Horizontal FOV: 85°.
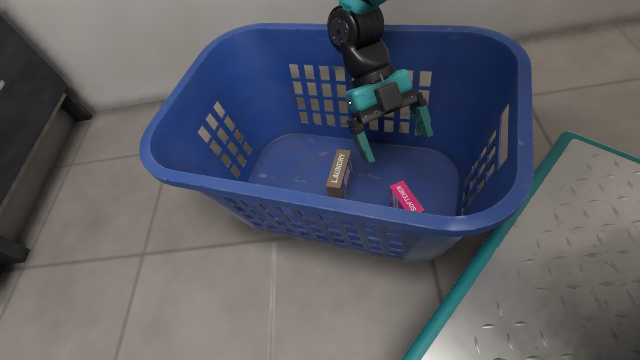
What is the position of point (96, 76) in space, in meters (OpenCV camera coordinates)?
(-0.632, -0.293, 0.989)

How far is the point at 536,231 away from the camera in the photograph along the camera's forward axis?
50.6cm

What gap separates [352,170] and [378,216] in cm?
35.7

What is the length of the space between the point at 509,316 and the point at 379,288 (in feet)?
0.762

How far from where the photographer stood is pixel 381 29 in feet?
1.713

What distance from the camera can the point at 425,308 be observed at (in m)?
0.606

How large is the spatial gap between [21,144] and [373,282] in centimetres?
86.1

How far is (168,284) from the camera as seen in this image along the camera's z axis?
71.6 centimetres

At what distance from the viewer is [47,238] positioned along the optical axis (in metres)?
0.840

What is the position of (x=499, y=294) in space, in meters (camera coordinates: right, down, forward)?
(0.240, 0.153, 0.468)

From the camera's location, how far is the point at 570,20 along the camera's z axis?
2.977 feet

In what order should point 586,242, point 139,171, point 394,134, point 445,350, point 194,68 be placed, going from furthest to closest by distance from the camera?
point 139,171, point 394,134, point 194,68, point 586,242, point 445,350

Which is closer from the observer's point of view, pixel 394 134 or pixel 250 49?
pixel 250 49

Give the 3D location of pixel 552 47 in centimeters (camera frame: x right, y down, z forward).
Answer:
(60.2, -34.3, 90.6)

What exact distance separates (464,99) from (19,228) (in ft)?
3.497

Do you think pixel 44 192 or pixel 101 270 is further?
pixel 44 192

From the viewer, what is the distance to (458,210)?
2.233ft

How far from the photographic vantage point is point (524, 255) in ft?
1.609

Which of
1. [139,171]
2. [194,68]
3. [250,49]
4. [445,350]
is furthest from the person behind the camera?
[139,171]

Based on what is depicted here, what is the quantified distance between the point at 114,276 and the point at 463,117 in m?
0.794

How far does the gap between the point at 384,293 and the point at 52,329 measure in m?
0.666

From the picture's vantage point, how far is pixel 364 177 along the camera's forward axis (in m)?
0.776

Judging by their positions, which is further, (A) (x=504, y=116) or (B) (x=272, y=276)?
(A) (x=504, y=116)
